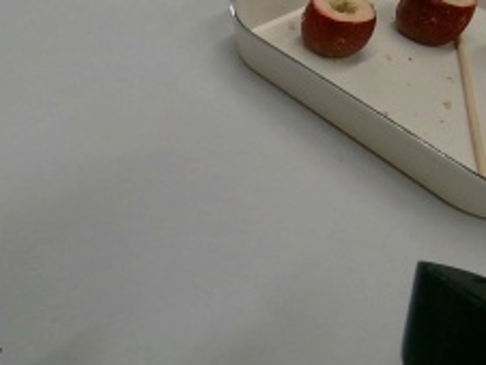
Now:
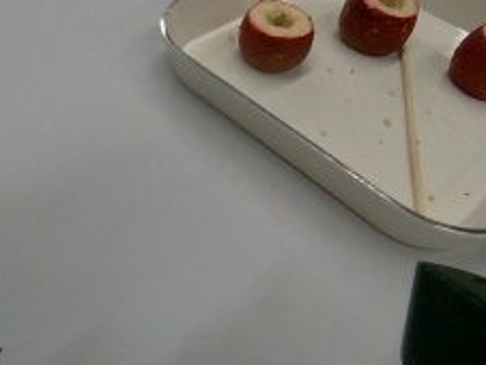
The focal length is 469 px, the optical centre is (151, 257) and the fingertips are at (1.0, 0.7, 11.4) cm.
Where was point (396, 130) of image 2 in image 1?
[456, 112]
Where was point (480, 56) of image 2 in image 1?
out of view
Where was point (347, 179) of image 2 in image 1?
[417, 147]
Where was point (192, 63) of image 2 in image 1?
[260, 42]
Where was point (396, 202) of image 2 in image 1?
[468, 168]
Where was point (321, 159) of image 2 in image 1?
[390, 130]
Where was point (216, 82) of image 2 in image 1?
[283, 59]
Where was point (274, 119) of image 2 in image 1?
[342, 91]
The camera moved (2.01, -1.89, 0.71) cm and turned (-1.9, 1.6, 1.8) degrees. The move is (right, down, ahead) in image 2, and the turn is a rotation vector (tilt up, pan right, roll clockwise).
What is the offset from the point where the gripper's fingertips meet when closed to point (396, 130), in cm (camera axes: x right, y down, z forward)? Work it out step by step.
Same point in image 1: (456, 112)
Lens distortion: small
Corrected for the turn = (456, 112) rotated by (1.9, -1.6, -1.8) degrees = (436, 88)
Parallax in y = 88 − 130 = -42 px
Pixels from centre = 88 − 257 = -169 px
Depth = (focal length × move down − pixels from centre × move ahead) / parallax = (469 × (-1.89) − (-169) × 0.71) / (-42) = (-886.41 − (-119.99)) / (-42) = -766.42 / (-42) = 18.2 cm
Right of the camera = (x − centre x) × depth / focal length = (396 − 151) × 18.2 / 469 = 9.5 cm
Down from the camera = (y − centre y) × depth / focal length = (130 − 257) × 18.2 / 469 = -4.9 cm
From the fingertips = (right, down, depth) − fingertips = (9.5, -4.9, 18.2) − (1.0, 0.7, 11.4) = (8.5, -5.6, 6.8) cm
Is that point where the fingertips would close? no
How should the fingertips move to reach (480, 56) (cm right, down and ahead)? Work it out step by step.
Same point in image 1: out of view, so can't triangulate
Depth by eye ≈ 18.3 cm
Right of the camera ≈ 13.0 cm
Down from the camera ≈ -8.0 cm
From the fingertips = (right, down, depth) − fingertips = (13.0, -8.0, 18.3) − (1.0, 0.7, 11.4) = (12.0, -8.7, 6.9) cm
Is that point where the fingertips would close? no
